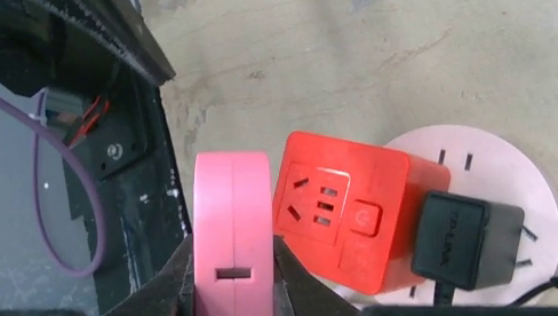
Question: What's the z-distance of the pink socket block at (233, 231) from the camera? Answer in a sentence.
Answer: Along the camera's viewing axis, the pink socket block at (233, 231) is 10.2 centimetres out.

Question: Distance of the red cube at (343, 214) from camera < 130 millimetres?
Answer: No.

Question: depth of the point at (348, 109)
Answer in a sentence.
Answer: From the lens, the point at (348, 109) is about 31.2 centimetres away.

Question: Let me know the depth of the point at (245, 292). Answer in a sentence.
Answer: The estimated depth of the point at (245, 292) from the camera is 9.8 centimetres.

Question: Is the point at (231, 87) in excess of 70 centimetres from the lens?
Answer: No.

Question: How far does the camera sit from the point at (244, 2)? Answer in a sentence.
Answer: Measured from the camera, the point at (244, 2) is 37.0 centimetres away.

